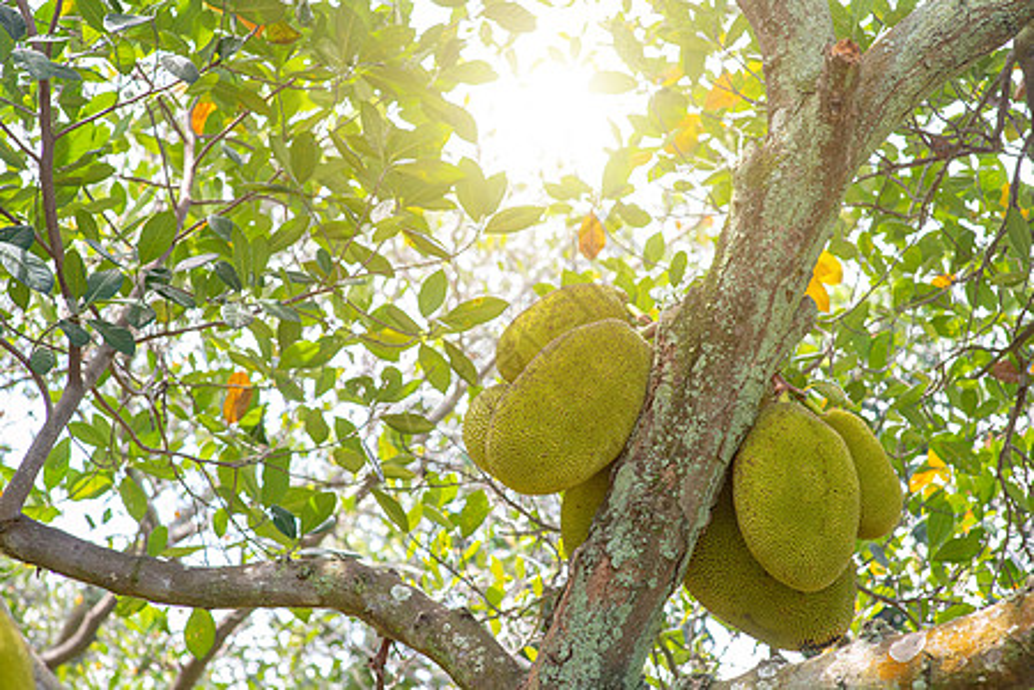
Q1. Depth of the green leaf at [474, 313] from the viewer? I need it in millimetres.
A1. 2906

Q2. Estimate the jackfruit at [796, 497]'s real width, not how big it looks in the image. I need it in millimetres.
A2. 220

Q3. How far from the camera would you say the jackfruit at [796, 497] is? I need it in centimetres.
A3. 250.6

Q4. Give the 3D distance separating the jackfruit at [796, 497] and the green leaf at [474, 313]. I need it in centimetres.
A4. 78.5

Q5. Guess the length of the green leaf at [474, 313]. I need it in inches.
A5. 5.5

